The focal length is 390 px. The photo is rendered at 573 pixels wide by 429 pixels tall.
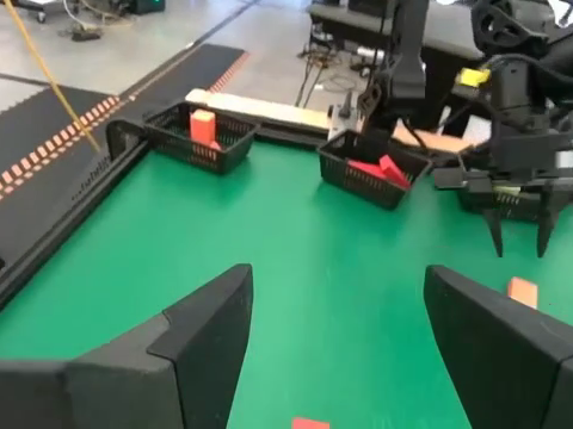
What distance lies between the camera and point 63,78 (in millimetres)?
2786

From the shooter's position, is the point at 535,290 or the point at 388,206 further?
the point at 388,206

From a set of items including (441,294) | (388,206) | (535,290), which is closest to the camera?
(441,294)

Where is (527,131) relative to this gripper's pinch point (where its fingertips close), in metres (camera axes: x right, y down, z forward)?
(0.216, -0.100, 0.250)

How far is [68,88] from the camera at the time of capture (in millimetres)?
2660

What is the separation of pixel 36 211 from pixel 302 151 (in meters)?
1.505

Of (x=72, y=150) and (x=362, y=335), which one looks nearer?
(x=362, y=335)

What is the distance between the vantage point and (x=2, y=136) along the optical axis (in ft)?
6.979

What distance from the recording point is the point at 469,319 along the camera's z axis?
8.1cm

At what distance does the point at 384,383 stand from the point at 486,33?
0.372m

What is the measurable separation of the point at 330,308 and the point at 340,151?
314 mm

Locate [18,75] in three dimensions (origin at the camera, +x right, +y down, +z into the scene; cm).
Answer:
(-183.6, -95.5, 272.6)

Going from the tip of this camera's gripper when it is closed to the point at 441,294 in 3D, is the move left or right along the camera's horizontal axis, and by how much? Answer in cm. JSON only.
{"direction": "right", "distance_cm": 2.3}

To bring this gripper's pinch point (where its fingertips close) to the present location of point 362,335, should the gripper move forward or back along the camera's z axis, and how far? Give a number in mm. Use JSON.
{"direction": "forward", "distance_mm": 289}

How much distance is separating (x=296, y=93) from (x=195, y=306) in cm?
309.3

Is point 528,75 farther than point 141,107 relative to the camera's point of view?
No

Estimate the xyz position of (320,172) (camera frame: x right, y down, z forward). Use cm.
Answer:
(5.7, -7.0, 63.6)

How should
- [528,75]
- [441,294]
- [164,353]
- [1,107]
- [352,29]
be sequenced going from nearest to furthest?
[164,353] < [441,294] < [528,75] < [352,29] < [1,107]

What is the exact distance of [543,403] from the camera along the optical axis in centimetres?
5.9

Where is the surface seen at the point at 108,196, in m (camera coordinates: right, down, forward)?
(-0.240, -0.025, 0.532)

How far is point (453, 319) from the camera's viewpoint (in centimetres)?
8.8

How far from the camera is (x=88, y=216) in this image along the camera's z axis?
1.629ft

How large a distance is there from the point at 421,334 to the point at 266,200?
27.5 cm

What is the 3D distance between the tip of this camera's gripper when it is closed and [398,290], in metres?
0.370

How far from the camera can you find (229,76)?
3117 millimetres

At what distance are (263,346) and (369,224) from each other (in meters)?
0.246

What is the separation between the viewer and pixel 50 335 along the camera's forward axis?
1.198ft
